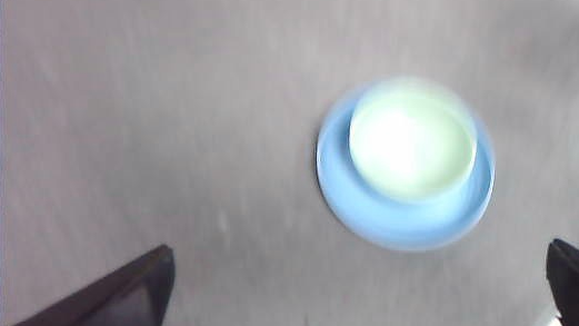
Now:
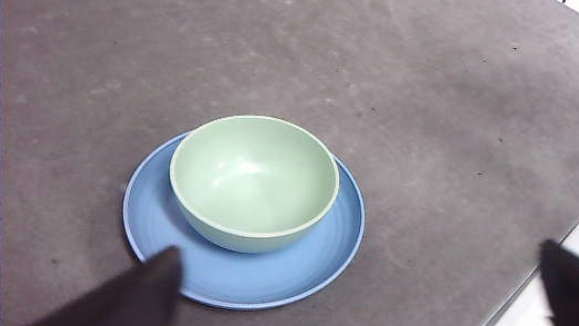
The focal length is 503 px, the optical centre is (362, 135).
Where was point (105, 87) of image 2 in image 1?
[193, 111]
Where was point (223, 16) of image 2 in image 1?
[286, 4]
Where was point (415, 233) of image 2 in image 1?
[471, 242]
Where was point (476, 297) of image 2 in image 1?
[524, 305]
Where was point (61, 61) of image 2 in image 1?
[153, 87]
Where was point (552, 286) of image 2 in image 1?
on the gripper
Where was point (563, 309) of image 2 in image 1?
on the gripper
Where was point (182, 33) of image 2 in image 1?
[251, 35]
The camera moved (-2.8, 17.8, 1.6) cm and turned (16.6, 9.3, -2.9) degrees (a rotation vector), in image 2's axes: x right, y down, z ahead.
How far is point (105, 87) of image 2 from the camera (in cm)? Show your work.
In image 1: (193, 111)
Lens distortion: small
Corrected for the turn = (193, 111) rotated by (-16.6, -9.3, 2.9) degrees = (87, 251)
Parallax in y = 251 - 87 = 164 px
Pixels from centre = 251 - 135 = 116 px
Depth = (focal length · move down - pixels from centre · move ahead) / parallax = (503 · 17.8 - 116 · 1.6) / 164 = (8953.4 - 185.6) / 164 = 8767.8 / 164 = 53.5 cm
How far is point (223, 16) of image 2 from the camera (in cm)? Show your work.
In image 1: (286, 4)
Lens distortion: small
Corrected for the turn = (286, 4) rotated by (-16.6, -9.3, 2.9) degrees = (206, 145)
Parallax in y = 145 - 16 = 129 px
Pixels from centre = 145 - 135 = 10 px
Depth = (focal length · move down - pixels from centre · move ahead) / parallax = (503 · 17.8 - 10 · 1.6) / 129 = (8953.4 - 16) / 129 = 8937.4 / 129 = 69.3 cm
